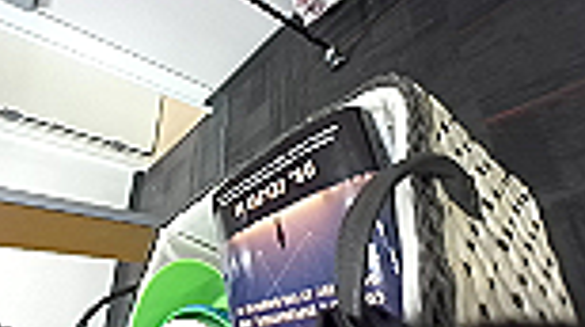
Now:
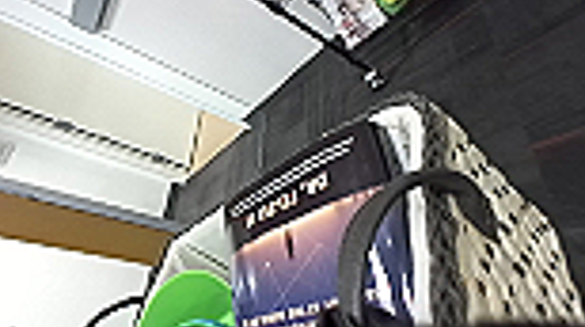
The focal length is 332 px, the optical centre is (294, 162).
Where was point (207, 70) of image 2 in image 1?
[161, 51]
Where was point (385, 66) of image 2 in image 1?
[344, 43]
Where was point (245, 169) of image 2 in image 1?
[208, 154]
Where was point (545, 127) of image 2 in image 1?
[497, 101]
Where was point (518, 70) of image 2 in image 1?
[472, 44]
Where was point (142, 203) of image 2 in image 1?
[102, 194]
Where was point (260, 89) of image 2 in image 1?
[221, 71]
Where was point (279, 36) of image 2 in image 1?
[235, 13]
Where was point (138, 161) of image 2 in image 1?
[96, 150]
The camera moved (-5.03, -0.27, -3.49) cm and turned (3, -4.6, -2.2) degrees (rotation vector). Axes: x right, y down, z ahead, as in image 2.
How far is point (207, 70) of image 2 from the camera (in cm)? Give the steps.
Match in image 1: (161, 51)
Lens distortion: small
Corrected for the turn = (161, 51) rotated by (-3, 4.6, 2.2) degrees = (197, 68)
Parallax in x = 197 − 207 = -10 px
Pixels from centre = 197 − 294 = -97 px
Depth = (focal length × move right − pixels from centre × move ahead) ÷ parallax = (332 × (-5.03) − (-97) × (-3.49)) ÷ (-10) = (-1669.96 − 338.53) ÷ (-10) = -2008.49 ÷ (-10) = 200.8 cm
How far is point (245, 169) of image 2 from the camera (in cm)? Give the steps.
Match in image 1: (208, 154)
Lens distortion: small
Corrected for the turn = (208, 154) rotated by (-3, 4.6, 2.2) degrees = (236, 169)
Parallax in x = 236 − 245 = -9 px, too small to triangulate
Depth by eye ≈ 235.8 cm
